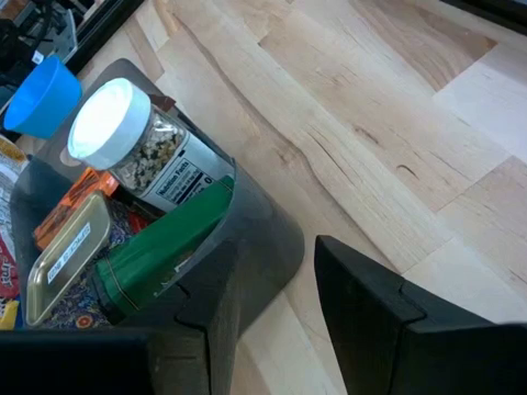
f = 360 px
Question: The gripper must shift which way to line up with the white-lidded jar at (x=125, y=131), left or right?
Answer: I'd say left.

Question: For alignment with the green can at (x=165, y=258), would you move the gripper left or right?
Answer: Left!

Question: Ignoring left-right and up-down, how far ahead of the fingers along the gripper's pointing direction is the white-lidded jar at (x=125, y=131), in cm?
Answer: About 6.4 centimeters along the axis.

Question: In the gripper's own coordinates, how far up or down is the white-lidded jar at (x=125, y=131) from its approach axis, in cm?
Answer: The gripper should go 2.7 centimeters up.

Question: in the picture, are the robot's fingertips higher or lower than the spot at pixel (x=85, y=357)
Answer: The robot's fingertips are higher in the picture.

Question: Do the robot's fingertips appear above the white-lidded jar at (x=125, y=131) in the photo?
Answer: No.

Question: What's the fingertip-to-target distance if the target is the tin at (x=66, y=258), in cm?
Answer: About 12.9 centimeters straight-line.

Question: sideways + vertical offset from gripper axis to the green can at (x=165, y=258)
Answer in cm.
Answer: Shift 4.7 centimeters left and 2.2 centimeters down.

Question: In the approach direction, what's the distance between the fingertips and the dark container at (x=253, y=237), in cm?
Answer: 4.7 centimeters or so.

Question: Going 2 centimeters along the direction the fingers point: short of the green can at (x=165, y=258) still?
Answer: yes

